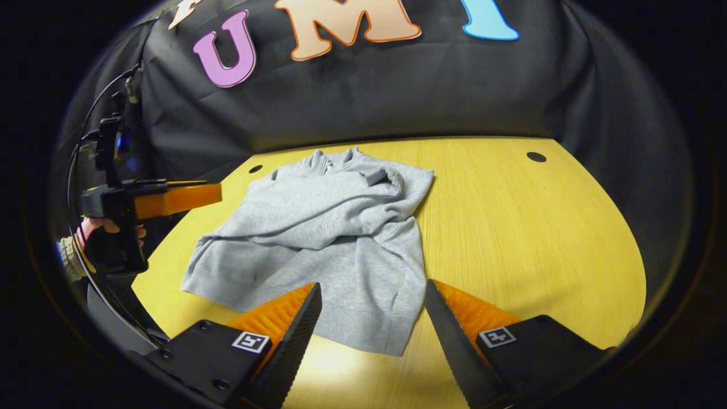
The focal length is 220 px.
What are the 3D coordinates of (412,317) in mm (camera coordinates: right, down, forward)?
(50, 131, 190)

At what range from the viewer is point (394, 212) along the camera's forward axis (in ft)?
0.917

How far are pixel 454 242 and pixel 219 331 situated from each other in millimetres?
271

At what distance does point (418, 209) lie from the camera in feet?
1.094

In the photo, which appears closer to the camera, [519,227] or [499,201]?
[519,227]

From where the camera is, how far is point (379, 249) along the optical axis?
0.281 meters

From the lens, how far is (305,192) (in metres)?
0.415

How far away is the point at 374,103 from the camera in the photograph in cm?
53.1

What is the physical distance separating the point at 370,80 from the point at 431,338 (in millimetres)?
619

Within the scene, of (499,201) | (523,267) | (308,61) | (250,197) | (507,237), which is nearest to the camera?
(523,267)

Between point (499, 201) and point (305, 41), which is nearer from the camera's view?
point (499, 201)

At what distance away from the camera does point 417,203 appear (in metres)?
0.318

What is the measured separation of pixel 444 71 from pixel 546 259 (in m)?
0.534

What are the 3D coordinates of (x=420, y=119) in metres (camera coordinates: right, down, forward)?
(0.153, -0.260, 0.532)

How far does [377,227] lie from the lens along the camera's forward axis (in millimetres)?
285

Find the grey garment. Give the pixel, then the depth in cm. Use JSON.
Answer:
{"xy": [336, 239], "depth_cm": 30.1}

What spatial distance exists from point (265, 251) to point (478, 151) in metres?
0.501

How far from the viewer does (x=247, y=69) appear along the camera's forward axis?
0.475 metres
